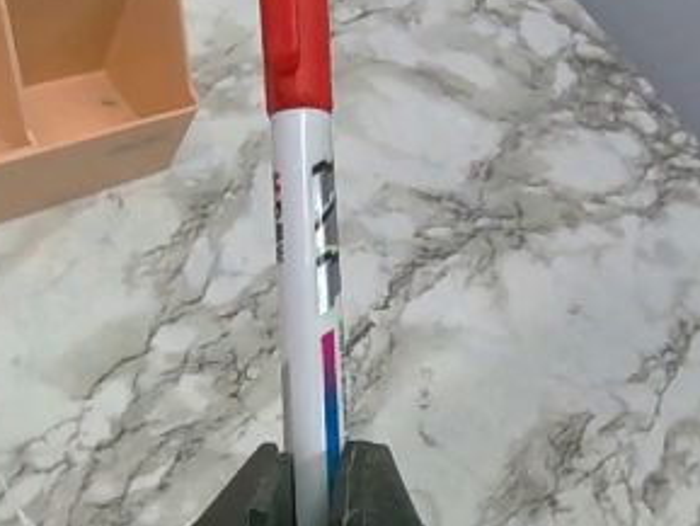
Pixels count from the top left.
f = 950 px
Q1. Give me the range from the camera to the surface at <233, 168>.
A. 91.5 centimeters B. 47.6 centimeters
A1. B.

Q2. Give me the range from the camera to the surface at <541, 144>.
A. 40.0 centimeters B. 94.4 centimeters C. 61.4 centimeters D. 145.2 centimeters
A2. C.

Q3. Give me the range from the camera to the surface at <681, 476>.
A. 460.4 centimeters B. 49.8 centimeters C. 104.6 centimeters D. 219.4 centimeters
A3. B.

Q4. Give me the range from the camera to the surface at <437, 352>.
A. 25.0 centimeters B. 13.4 centimeters C. 7.1 centimeters D. 46.8 centimeters
A4. D.

Q5. Give me the range from the camera to the surface at <570, 345>.
A. 51.7 centimeters B. 104.2 centimeters C. 25.6 centimeters D. 12.7 centimeters
A5. A.

Q6. Give me the range from the camera to the surface at <236, 263>.
A. 94.2 centimeters B. 20.7 centimeters C. 44.1 centimeters D. 9.7 centimeters
A6. C.

Q7. How far from the camera would you say the surface at <490, 452> is?
A. 44.7 centimeters B. 20.6 centimeters
A7. A.

